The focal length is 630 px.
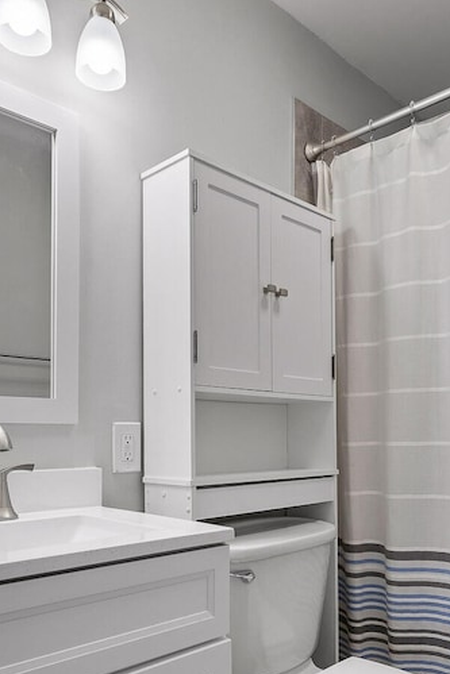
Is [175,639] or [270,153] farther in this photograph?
[270,153]

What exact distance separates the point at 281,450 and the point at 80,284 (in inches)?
33.5

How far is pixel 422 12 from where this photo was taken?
219 cm

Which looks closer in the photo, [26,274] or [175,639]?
[175,639]

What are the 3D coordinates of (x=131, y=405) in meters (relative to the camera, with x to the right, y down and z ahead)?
(-0.23, 0.18, 1.57)

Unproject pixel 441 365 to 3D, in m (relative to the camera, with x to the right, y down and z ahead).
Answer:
(0.61, 0.09, 1.76)

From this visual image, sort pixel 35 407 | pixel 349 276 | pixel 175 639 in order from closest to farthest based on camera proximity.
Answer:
pixel 175 639 → pixel 35 407 → pixel 349 276

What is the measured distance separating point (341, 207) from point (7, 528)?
4.73 feet

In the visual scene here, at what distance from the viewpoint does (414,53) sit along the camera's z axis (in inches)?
94.6

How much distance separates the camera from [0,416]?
52.1 inches

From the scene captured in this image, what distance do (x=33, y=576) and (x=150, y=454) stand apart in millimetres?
733

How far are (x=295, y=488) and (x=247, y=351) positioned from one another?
41cm

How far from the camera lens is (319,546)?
1.64 meters

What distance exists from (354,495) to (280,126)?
3.94 feet

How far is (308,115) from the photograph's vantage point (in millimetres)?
2230

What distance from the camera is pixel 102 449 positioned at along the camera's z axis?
4.91 ft

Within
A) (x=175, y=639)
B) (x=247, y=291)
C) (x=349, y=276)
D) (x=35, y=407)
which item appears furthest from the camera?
(x=349, y=276)

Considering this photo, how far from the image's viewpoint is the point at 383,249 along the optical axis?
196 centimetres

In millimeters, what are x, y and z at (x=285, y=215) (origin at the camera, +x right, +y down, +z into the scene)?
(172, -328, 1816)

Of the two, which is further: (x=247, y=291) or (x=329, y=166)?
(x=329, y=166)

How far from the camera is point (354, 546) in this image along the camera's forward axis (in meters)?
1.86

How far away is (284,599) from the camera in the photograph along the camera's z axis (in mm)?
1524

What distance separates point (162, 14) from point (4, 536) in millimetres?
1406
